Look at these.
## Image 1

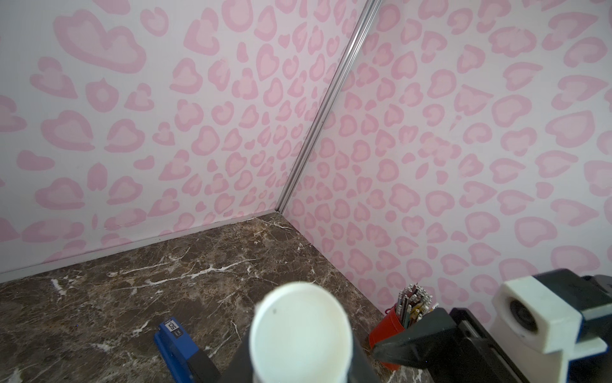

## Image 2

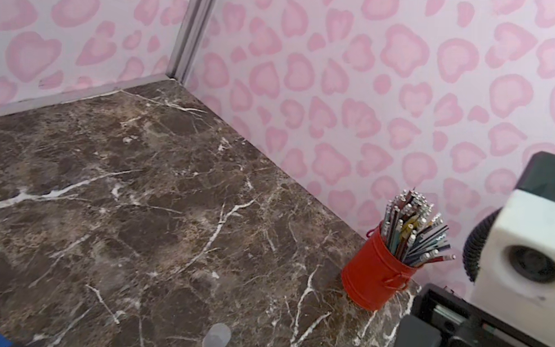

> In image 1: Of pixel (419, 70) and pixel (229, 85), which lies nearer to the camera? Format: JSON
{"result": "pixel (229, 85)"}
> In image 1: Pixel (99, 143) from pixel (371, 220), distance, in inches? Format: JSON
{"result_in": 28.4}
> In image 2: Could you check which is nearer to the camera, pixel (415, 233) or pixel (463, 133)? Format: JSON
{"result": "pixel (415, 233)"}
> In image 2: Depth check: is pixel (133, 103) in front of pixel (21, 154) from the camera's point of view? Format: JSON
{"result": false}
